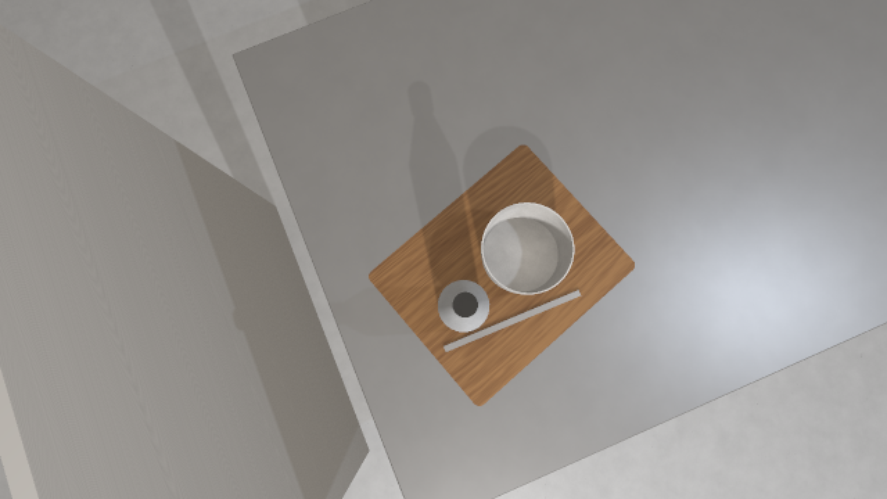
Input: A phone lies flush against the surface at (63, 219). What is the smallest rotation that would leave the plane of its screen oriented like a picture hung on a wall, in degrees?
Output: 0
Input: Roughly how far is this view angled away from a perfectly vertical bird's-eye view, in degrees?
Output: 8
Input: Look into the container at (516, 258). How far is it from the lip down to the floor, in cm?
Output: 7
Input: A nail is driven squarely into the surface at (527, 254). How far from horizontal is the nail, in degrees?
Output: 90
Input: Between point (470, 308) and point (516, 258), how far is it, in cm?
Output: 21
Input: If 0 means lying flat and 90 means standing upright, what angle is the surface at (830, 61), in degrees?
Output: 0
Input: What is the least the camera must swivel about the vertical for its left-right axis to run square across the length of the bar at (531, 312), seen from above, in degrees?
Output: 69
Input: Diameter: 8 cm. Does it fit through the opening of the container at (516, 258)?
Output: Yes.
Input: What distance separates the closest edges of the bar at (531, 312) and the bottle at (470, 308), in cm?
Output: 1
